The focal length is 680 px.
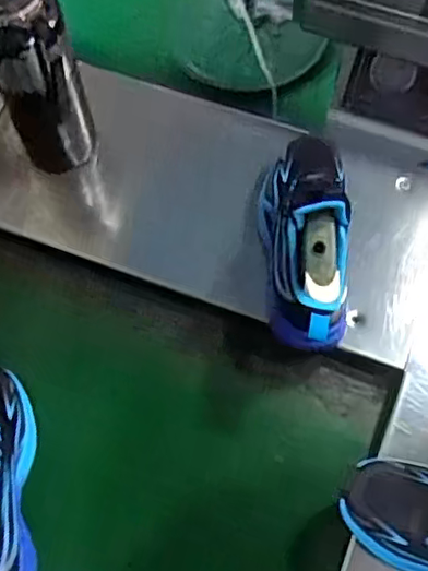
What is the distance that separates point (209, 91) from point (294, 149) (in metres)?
1.043

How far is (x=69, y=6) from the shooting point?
176.1cm

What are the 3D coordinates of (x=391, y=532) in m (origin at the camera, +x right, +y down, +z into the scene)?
(0.147, 0.204, 0.549)

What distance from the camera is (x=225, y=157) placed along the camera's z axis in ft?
2.798

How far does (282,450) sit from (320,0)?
45.1cm

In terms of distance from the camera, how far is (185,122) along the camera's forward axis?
83.6cm

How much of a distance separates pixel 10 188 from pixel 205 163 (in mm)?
238

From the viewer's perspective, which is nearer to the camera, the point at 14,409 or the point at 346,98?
the point at 14,409

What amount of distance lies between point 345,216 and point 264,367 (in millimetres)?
186

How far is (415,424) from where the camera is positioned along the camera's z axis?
653mm

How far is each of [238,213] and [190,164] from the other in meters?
0.087

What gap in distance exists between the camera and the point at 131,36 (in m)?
1.787

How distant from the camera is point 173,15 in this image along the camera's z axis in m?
1.745

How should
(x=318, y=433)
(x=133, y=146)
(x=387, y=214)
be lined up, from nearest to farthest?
(x=318, y=433) → (x=387, y=214) → (x=133, y=146)

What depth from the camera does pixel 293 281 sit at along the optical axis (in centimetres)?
63.1

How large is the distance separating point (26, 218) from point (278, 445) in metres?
0.374

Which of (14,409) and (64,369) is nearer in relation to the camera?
(14,409)

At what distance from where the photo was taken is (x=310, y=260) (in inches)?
23.88

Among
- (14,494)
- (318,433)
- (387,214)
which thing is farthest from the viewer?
(387,214)

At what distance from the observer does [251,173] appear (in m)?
0.854

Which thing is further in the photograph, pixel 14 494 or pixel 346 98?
pixel 346 98

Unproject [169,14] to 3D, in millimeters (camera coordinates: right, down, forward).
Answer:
(-110, -665, 1747)

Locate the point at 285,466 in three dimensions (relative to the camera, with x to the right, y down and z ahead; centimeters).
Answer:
(7.2, 18.2, 66.9)
